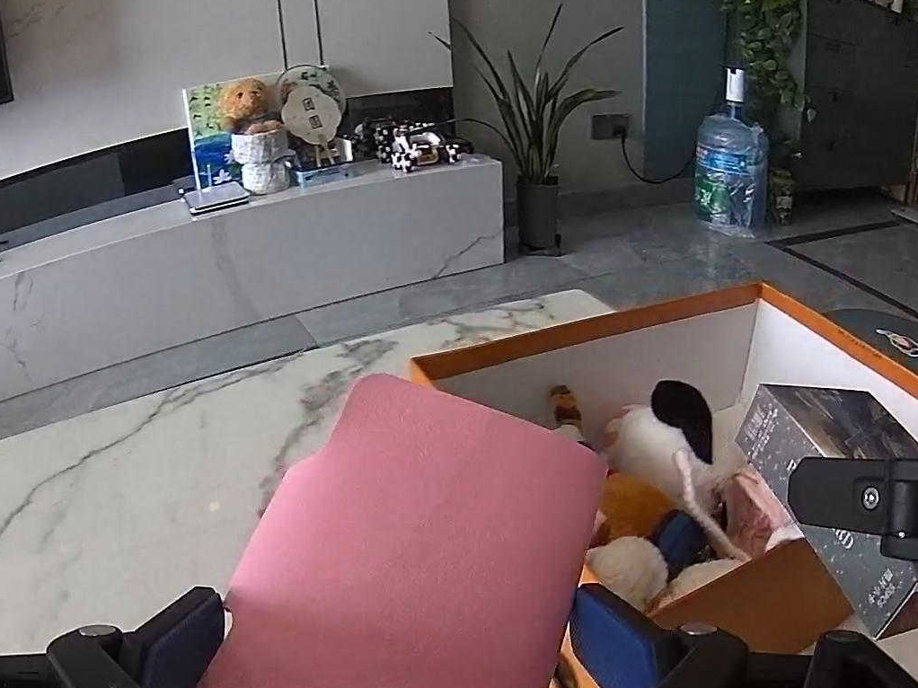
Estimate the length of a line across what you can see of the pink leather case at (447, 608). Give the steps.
Actual size ≈ 7.1 cm
Endpoints: (248, 545), (560, 644)
Size in pixels = √((560 − 248)² + (644 − 545)²) = 327 px
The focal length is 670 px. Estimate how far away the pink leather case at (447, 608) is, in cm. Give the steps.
Depth = focal length × actual size / size in pixels = 670 × 7.1 / 327 = 14.5 cm
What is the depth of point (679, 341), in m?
0.441
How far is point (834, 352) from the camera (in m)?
0.392
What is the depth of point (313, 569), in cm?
14.0
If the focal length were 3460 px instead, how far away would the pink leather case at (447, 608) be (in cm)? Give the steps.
Depth = focal length × actual size / size in pixels = 3460 × 7.1 / 327 = 75.1 cm
